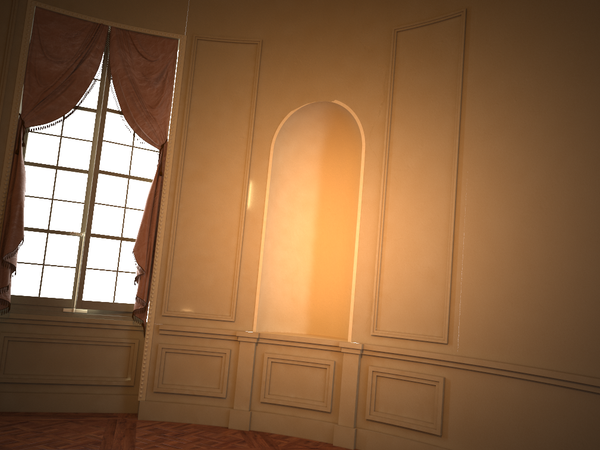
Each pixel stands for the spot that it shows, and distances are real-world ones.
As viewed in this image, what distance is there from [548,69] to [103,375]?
15.4ft

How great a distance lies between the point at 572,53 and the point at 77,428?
484 centimetres

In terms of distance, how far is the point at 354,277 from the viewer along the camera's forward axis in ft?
15.4

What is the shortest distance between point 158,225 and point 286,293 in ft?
4.63

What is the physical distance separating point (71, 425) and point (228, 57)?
3.72 meters

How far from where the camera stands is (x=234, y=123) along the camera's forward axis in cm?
531

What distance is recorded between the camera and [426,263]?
14.2 feet

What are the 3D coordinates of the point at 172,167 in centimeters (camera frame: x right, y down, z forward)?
(-124, -56, 526)

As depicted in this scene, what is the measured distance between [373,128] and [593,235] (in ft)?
7.19

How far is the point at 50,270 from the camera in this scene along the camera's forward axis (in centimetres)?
511

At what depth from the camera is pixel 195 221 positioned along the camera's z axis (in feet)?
17.0

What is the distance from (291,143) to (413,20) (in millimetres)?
1632

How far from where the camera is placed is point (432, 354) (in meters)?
4.12

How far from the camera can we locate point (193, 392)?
492 cm

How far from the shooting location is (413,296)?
14.3ft

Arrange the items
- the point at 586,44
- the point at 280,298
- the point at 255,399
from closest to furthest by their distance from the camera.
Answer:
the point at 586,44, the point at 255,399, the point at 280,298

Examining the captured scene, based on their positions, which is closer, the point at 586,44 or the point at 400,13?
the point at 586,44

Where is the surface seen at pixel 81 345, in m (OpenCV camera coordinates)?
(-2.09, 1.15, 5.10)

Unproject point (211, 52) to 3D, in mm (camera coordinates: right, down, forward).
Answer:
(-882, -1739, 5442)

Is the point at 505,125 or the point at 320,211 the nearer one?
the point at 505,125

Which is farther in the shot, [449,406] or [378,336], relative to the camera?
[378,336]

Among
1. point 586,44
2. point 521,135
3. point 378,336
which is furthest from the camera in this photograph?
point 378,336

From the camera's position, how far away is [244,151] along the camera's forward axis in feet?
17.3
